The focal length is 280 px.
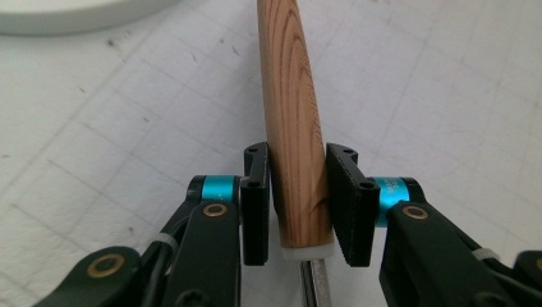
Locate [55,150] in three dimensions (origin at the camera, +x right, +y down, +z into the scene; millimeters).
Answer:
(-89, -1, 113)

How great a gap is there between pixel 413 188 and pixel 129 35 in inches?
5.48

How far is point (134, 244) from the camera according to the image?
0.107m

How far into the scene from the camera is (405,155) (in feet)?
0.446

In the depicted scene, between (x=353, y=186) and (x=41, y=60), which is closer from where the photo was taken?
(x=353, y=186)

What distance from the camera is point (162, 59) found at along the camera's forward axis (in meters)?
0.132

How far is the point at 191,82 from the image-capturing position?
0.430 ft

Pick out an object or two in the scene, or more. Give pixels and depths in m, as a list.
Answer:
- wooden handle [293, 120]: 0.080 m

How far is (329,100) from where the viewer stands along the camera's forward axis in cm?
13.9

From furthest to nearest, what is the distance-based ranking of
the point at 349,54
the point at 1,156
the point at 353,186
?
1. the point at 349,54
2. the point at 1,156
3. the point at 353,186

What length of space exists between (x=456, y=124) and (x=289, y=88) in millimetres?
112

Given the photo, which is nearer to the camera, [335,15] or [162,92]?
[162,92]

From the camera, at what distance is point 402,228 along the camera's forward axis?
0.205 feet

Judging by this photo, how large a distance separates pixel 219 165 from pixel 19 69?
0.097m

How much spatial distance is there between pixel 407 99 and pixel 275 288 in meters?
0.114

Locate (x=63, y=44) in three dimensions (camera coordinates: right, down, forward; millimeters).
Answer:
(-96, -51, 127)

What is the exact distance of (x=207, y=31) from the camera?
14.1cm

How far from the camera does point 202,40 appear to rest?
13.8 centimetres
